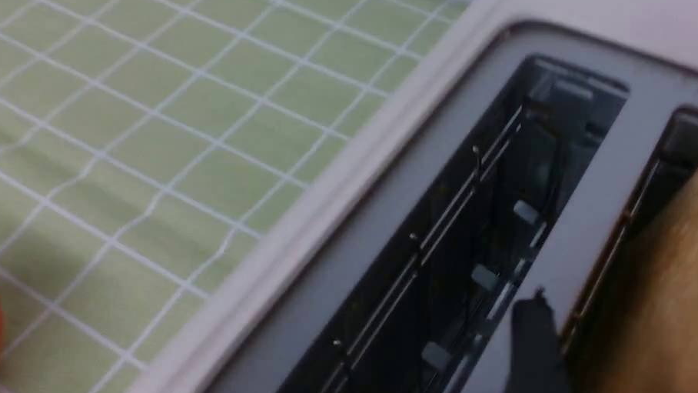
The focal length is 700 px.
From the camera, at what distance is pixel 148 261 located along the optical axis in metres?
0.357

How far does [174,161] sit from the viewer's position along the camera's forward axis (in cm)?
39.7

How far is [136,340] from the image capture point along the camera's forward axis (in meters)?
0.328

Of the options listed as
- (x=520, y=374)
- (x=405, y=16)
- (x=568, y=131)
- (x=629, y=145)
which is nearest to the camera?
(x=520, y=374)

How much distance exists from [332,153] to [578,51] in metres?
0.219

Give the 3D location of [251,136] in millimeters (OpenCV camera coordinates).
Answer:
(-55, -34, 402)

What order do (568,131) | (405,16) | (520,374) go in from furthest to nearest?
(405,16), (568,131), (520,374)

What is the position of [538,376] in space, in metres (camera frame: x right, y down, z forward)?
(0.024, 0.023, 0.088)

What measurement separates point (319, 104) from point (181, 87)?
0.088m

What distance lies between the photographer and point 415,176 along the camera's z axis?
16.3 cm

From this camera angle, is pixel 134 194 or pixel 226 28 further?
pixel 226 28

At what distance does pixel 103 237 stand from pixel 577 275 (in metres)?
0.286

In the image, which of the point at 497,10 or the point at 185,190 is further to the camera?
the point at 185,190

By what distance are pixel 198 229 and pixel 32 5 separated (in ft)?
0.829

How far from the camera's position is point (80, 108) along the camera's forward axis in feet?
1.423

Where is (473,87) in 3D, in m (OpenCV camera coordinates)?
(0.032, -0.028, 0.177)

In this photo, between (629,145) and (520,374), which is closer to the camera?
(520,374)

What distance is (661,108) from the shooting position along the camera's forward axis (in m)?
0.165

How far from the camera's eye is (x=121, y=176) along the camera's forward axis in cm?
39.5

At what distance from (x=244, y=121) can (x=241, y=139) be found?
1.4 cm

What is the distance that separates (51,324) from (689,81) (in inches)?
11.61

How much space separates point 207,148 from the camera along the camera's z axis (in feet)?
1.312

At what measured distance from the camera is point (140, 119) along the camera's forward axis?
0.422m
